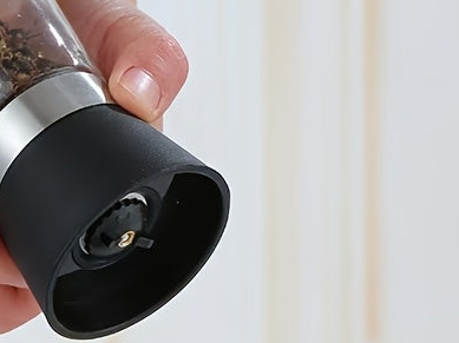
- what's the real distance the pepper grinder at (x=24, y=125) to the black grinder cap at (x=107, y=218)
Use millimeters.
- Approximately 33 mm.
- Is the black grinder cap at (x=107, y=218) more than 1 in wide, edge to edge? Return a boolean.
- True
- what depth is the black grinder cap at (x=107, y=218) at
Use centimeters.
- Approximately 53.3 cm.
